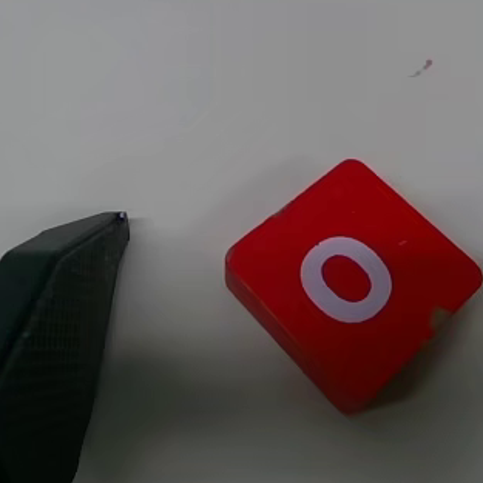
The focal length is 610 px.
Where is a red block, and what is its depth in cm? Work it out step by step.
Position in the image: (344, 275)
Endpoints: (280, 209), (419, 348)
Span in pixels = sqrt((419 - 280)^2 + (348 - 209)^2) = 197 px
Real span ≈ 3.0 cm
Depth = focal length * real span / span in pixels = 610 * 3.0 / 197 = 9.3 cm
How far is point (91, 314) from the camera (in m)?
0.083
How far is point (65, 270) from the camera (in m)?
0.075
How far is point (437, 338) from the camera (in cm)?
10.7
